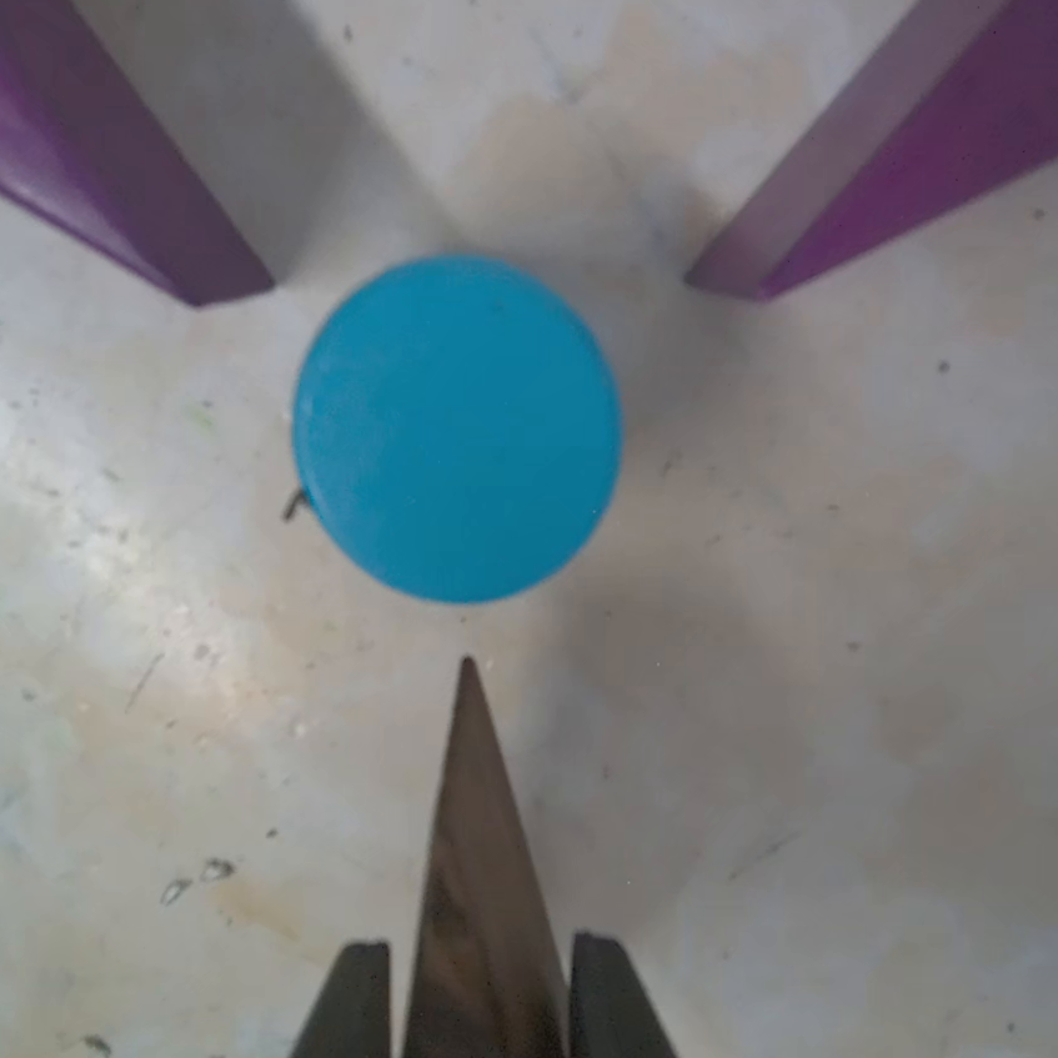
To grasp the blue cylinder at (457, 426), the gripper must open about 3 centimeters.
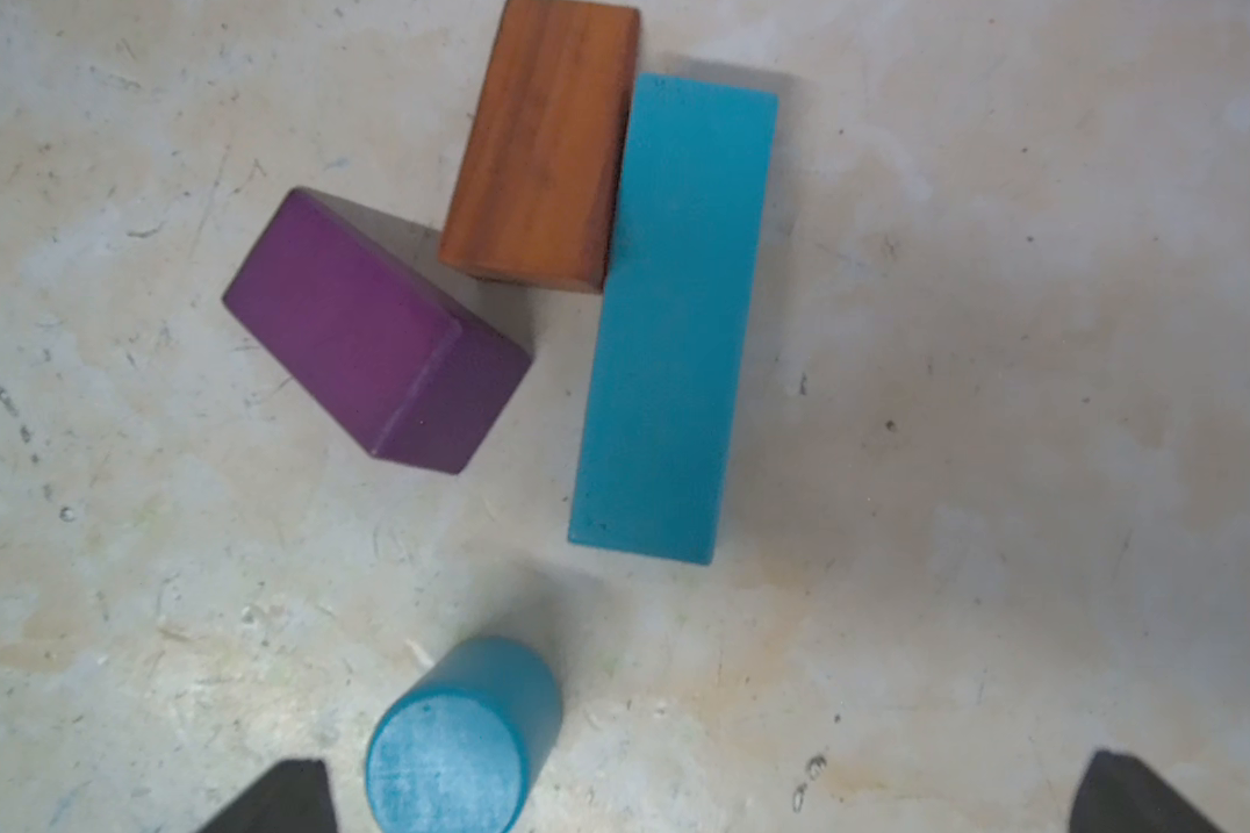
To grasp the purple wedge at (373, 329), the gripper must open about 3 centimeters.
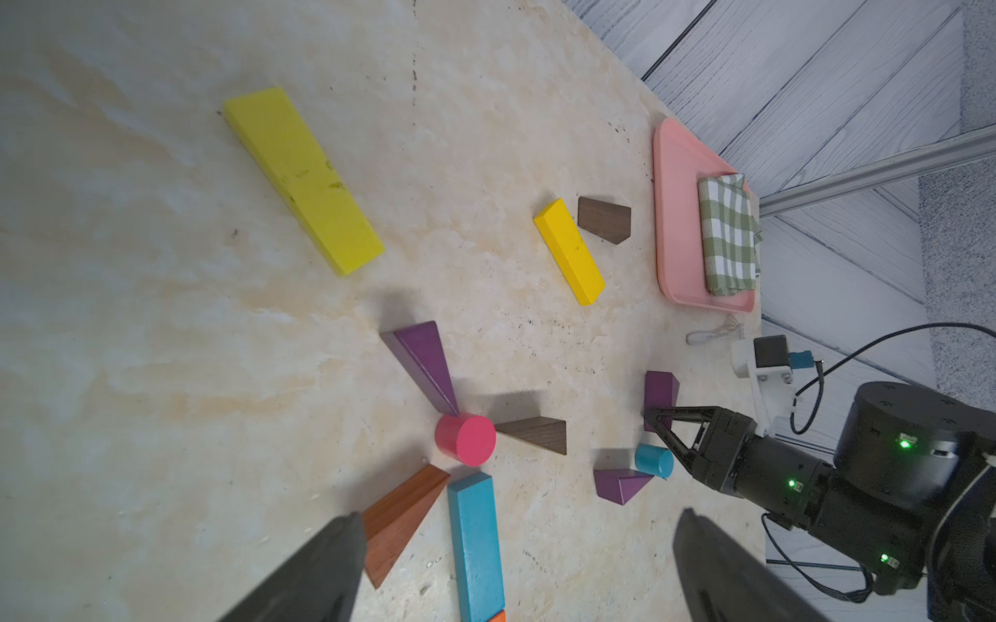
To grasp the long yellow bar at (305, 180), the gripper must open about 3 centimeters.
